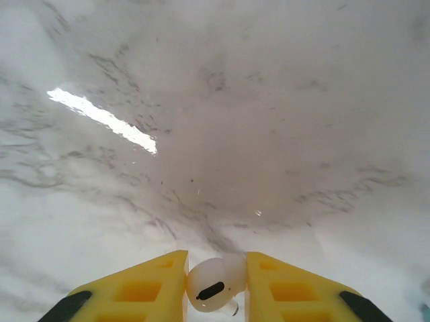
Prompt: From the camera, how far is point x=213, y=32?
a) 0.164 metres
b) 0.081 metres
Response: b

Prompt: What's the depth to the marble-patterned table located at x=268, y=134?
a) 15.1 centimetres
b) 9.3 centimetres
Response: b

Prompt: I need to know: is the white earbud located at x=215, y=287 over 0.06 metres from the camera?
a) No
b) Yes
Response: b

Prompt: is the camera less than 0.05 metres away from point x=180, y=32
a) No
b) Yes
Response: a

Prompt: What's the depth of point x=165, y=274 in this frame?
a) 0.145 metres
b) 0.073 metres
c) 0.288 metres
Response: b

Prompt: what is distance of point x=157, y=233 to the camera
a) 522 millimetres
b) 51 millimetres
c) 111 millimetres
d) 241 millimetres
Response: c

